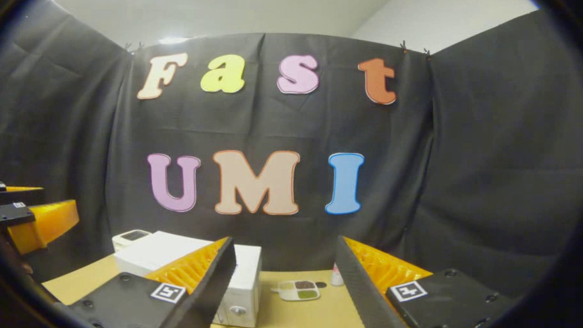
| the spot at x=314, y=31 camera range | 200.7 centimeters |
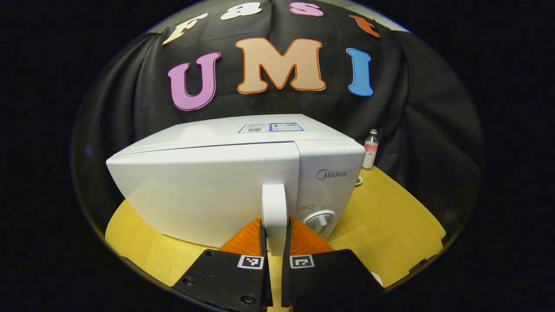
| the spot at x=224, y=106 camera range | 48.6 centimeters |
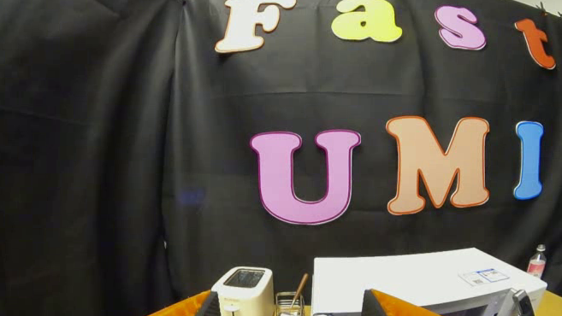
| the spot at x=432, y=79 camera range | 70.6 centimeters |
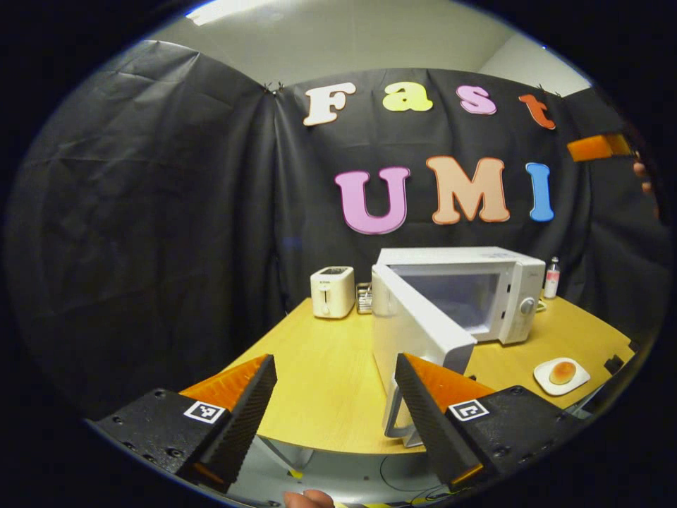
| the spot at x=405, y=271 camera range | 48.2 centimeters |
